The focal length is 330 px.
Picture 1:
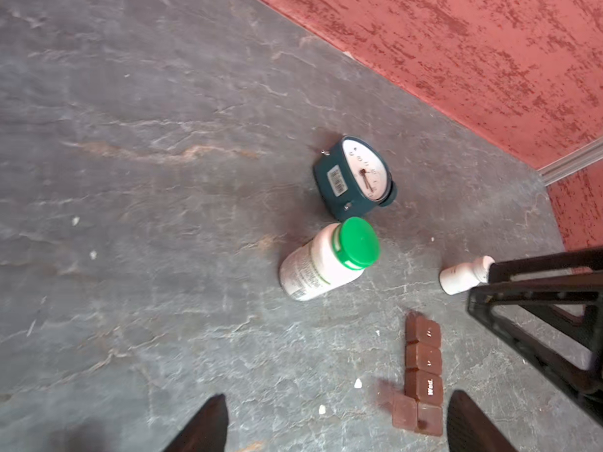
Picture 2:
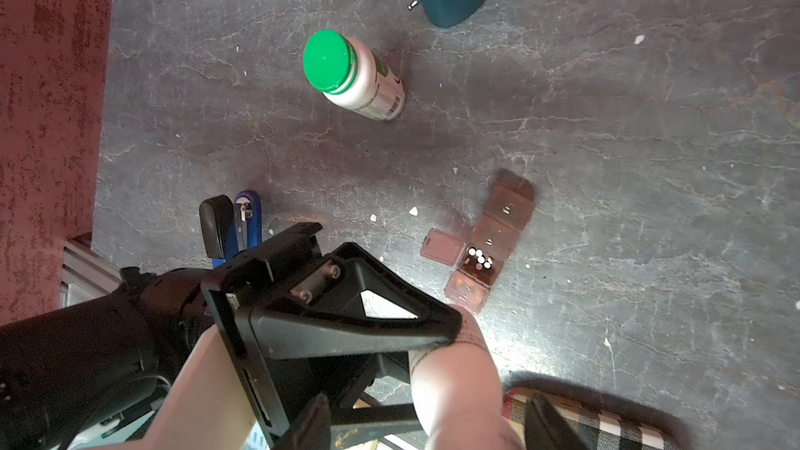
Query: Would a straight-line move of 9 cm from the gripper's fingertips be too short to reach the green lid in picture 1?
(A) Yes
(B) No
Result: (A)
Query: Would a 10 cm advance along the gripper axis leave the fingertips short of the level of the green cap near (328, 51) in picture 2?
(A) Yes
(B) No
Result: (A)
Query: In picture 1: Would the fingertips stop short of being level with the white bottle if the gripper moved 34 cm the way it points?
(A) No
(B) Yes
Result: (A)
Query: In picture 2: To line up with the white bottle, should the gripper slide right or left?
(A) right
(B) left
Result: (B)
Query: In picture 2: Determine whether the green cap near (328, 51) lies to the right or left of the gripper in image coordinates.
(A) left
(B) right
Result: (A)
